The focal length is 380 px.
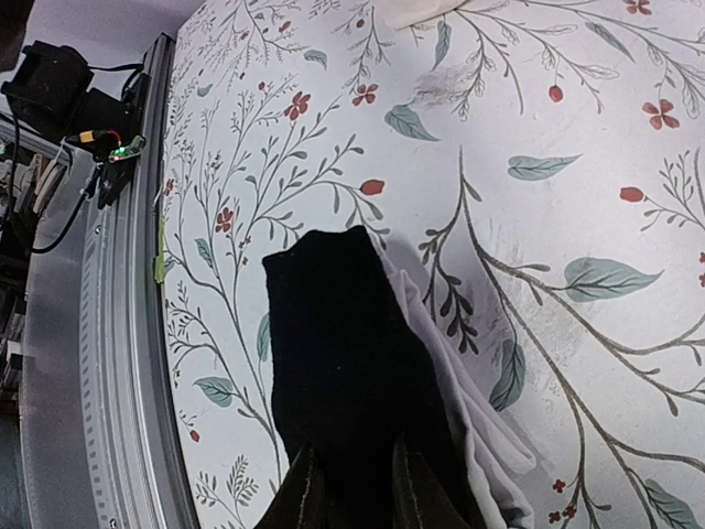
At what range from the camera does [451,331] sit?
0.121m

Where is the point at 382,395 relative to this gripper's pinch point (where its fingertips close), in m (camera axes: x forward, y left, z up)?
(0.003, -0.006, 0.017)

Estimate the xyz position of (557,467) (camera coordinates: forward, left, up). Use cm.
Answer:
(9.0, -6.1, -6.1)

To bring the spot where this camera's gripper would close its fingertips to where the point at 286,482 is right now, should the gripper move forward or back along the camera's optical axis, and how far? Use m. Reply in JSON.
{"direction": "back", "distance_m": 0.022}

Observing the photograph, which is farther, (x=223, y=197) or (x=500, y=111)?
(x=223, y=197)

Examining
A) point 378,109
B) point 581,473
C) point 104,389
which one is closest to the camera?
point 581,473

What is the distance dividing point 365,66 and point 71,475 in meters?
0.440

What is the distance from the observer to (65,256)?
1.316 ft

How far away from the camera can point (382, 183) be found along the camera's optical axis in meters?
0.152

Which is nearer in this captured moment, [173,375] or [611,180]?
[611,180]

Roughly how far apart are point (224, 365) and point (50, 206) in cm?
72.3

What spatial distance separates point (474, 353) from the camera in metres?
0.114

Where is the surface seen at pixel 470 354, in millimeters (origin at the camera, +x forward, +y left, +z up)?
(115, -38, -30)

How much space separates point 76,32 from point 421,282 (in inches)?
25.43

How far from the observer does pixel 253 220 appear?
0.623 feet

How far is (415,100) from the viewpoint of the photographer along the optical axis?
0.155 metres

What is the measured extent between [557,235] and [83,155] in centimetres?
67.4

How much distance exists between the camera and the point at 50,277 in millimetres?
438

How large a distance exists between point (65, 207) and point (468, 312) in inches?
24.55

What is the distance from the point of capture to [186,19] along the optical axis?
1.524ft

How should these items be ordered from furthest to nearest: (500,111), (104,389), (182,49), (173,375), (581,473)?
(182,49), (104,389), (173,375), (500,111), (581,473)

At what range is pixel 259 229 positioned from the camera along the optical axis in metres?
0.185

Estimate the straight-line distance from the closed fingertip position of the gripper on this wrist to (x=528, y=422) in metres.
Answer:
0.052

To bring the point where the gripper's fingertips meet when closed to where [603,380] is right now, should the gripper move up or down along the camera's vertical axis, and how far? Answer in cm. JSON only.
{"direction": "up", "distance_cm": 1.7}

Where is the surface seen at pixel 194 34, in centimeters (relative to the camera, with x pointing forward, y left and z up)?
(35.8, 18.7, 26.6)

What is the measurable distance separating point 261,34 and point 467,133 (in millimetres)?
213

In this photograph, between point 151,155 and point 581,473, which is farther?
point 151,155
